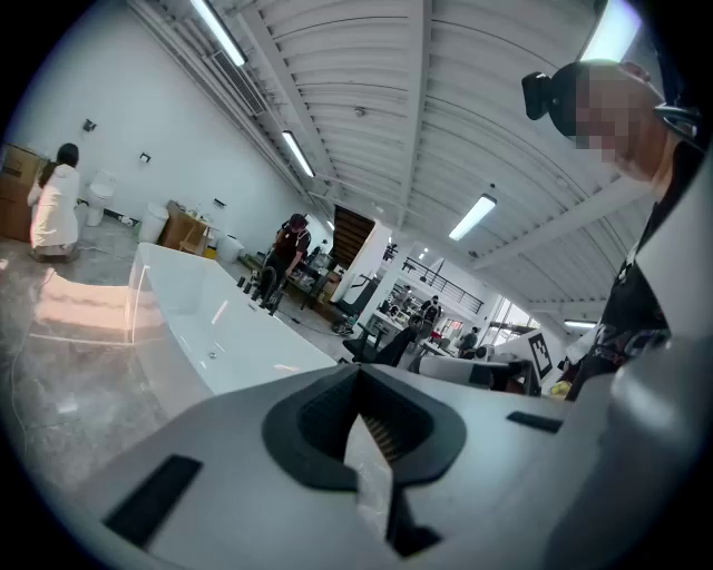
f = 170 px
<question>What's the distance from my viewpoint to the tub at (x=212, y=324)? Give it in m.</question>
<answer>1.05 m</answer>
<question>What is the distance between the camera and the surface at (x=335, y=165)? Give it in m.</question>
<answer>2.88 m</answer>
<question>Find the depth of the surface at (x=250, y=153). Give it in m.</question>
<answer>2.65 m</answer>
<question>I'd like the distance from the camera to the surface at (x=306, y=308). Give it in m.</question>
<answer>3.61 m</answer>
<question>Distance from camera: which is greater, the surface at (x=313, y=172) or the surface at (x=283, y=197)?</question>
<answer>The surface at (x=283, y=197)</answer>
